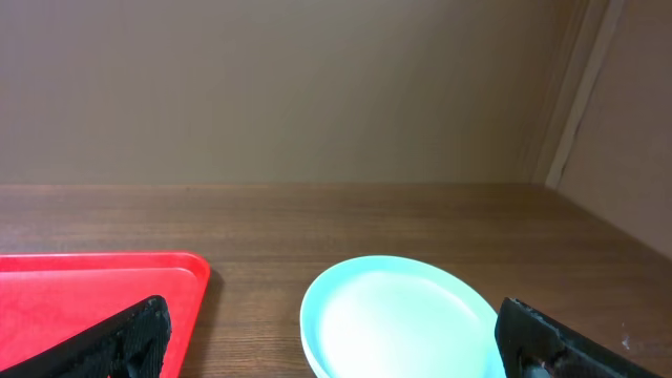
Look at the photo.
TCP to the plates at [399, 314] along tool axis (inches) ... 7
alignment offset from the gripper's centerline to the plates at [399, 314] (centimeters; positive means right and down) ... (6, 18)
